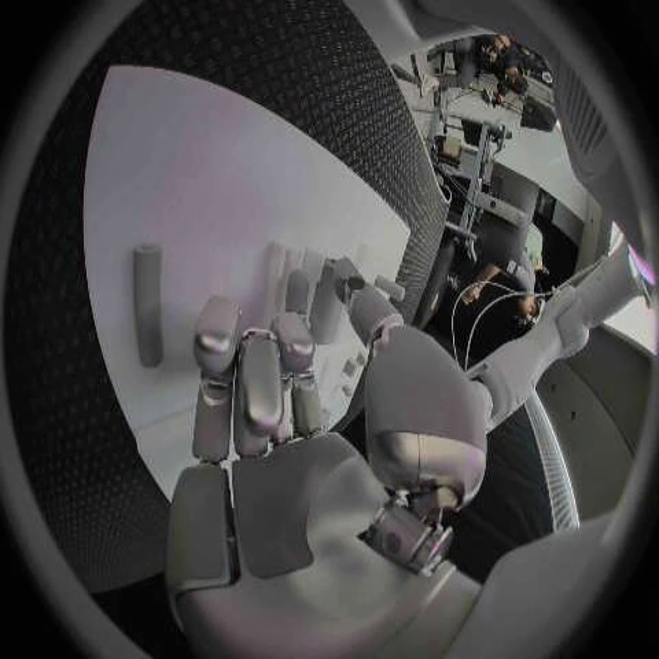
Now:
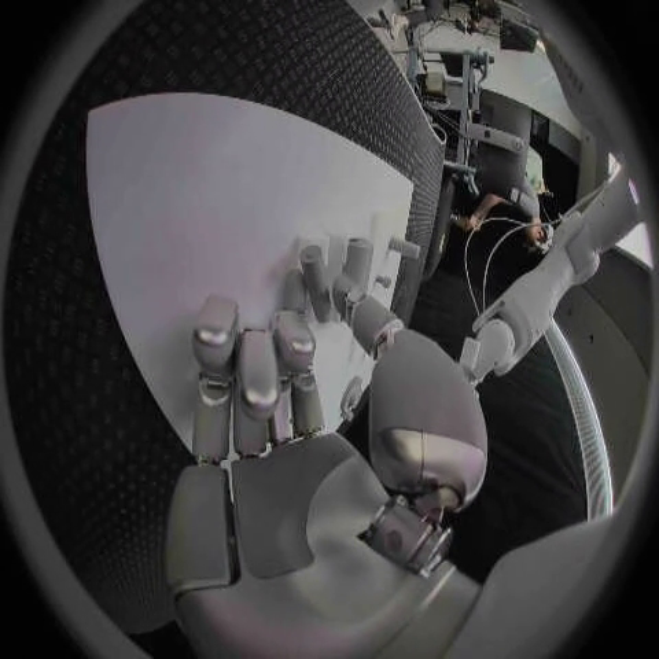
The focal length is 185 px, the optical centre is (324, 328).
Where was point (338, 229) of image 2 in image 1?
[320, 248]
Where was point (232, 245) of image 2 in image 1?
[212, 229]
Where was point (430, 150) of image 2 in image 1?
[433, 204]
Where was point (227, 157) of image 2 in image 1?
[224, 146]
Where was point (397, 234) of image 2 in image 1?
[387, 275]
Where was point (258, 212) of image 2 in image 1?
[244, 207]
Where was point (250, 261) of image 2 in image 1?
[227, 251]
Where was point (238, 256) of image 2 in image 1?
[216, 242]
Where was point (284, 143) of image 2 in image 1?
[282, 151]
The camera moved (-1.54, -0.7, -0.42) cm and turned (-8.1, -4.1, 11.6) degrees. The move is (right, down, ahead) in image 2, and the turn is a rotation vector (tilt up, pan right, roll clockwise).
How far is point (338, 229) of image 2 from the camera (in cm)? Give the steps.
In image 1: (320, 248)
Lens distortion: too large to triangulate
Estimated depth ≈ 15.4 cm
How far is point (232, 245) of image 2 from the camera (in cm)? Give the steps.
In image 1: (212, 229)
Lens distortion: too large to triangulate
Estimated depth ≈ 8.9 cm
